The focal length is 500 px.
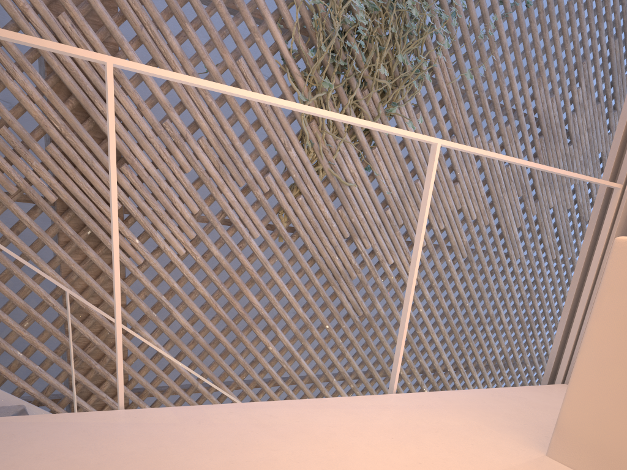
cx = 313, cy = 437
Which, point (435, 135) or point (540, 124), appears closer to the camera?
point (435, 135)

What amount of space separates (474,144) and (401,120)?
1.82 feet

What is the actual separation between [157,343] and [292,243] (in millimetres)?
794

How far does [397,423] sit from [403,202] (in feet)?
7.05

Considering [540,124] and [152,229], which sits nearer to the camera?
[152,229]

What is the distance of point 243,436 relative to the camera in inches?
30.8

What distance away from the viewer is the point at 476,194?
9.63 feet

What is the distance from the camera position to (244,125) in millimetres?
2067

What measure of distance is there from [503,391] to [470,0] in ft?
7.73

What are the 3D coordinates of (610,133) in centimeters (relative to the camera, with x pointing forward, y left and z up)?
(341, -201, 206)

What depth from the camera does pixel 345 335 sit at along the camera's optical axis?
2852 mm

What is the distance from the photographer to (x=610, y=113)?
334 cm

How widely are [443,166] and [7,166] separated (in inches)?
82.2

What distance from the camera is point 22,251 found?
5.92ft

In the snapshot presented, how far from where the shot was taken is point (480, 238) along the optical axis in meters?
4.70

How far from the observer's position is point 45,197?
6.00 ft

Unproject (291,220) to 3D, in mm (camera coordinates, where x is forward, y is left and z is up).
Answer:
(2344, 104, 1012)

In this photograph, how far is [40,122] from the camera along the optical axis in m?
1.70

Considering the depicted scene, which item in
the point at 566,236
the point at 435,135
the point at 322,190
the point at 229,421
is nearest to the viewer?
the point at 229,421

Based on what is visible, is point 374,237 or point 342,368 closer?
point 374,237

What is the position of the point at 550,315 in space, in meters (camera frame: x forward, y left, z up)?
(3.92, -1.84, 0.95)

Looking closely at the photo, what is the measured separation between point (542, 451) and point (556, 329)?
355 cm

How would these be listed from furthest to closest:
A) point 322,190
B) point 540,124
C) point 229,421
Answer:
point 540,124
point 322,190
point 229,421
